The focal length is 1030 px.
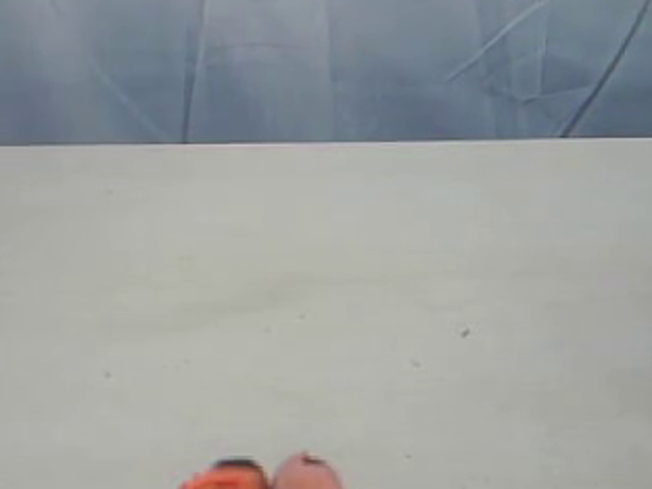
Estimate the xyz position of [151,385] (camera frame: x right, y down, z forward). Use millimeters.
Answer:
(-80, 65, 469)

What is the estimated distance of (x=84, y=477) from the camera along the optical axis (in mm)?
414

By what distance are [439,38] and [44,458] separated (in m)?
0.507

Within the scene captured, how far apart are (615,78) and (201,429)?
0.518 metres

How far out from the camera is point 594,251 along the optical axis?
57.8 cm

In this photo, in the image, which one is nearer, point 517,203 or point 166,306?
point 166,306

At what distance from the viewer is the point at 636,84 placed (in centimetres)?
82.4

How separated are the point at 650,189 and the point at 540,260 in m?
0.121

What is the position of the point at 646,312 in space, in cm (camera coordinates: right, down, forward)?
(15.9, 3.4, 52.4)

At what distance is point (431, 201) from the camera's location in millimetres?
640

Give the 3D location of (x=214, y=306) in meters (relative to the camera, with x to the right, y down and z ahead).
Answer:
(-0.058, 0.032, 0.532)

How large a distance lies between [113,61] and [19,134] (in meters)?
0.106

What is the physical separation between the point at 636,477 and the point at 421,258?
0.635 feet

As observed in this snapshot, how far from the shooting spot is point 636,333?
1.662 feet

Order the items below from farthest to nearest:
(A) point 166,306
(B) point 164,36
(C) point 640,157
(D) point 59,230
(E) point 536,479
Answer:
(B) point 164,36 > (C) point 640,157 > (D) point 59,230 > (A) point 166,306 > (E) point 536,479

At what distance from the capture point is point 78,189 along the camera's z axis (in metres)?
0.664

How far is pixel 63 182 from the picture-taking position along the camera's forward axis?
2.212ft

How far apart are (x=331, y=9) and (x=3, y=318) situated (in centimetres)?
39.7

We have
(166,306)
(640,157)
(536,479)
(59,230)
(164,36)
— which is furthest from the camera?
(164,36)

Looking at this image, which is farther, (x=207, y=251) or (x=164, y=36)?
(x=164, y=36)

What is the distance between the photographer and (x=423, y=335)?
0.506 m

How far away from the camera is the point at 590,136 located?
0.840m

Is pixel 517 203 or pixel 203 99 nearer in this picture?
pixel 517 203
